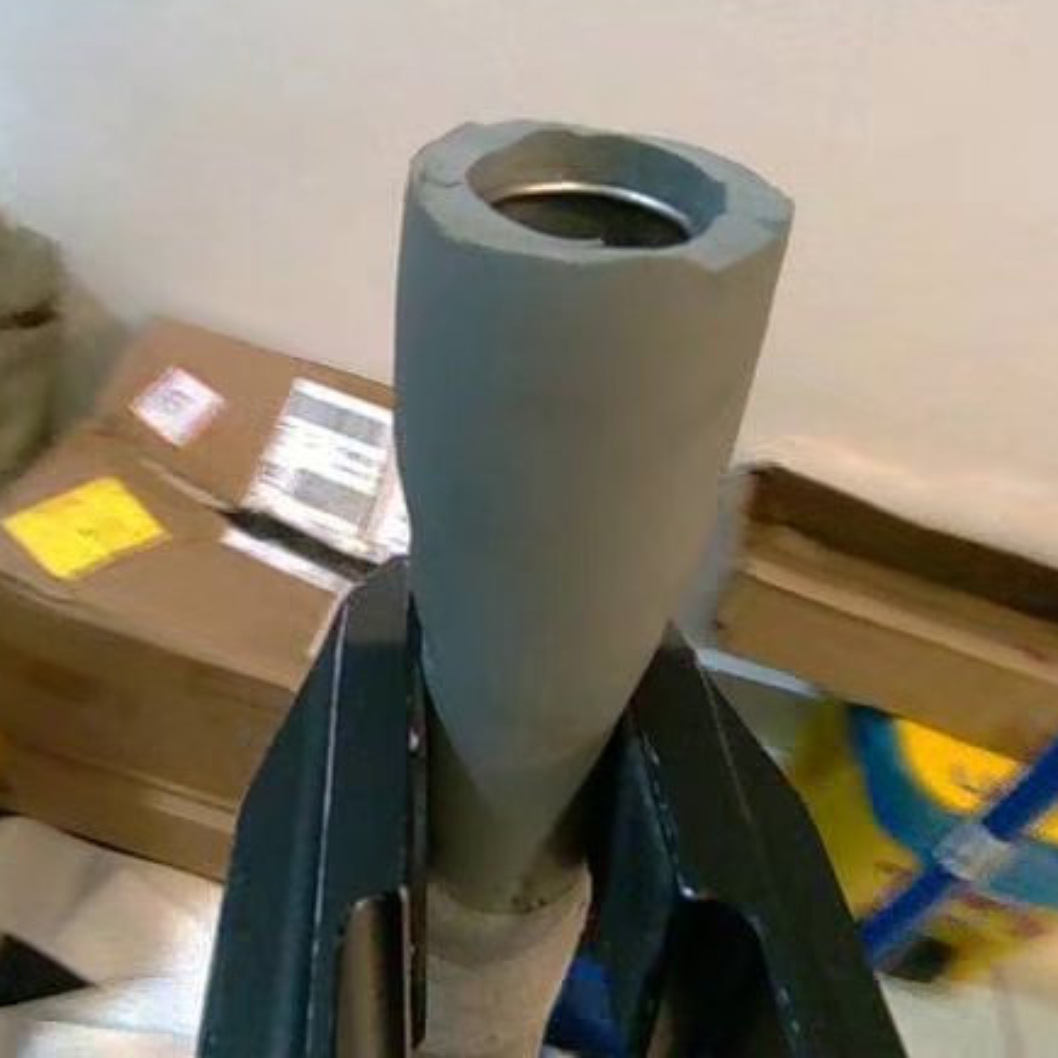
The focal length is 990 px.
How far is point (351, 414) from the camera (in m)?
0.839
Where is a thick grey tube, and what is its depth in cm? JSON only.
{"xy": [582, 436], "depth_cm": 5.9}
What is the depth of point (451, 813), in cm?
7.8
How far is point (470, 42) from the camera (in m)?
0.665
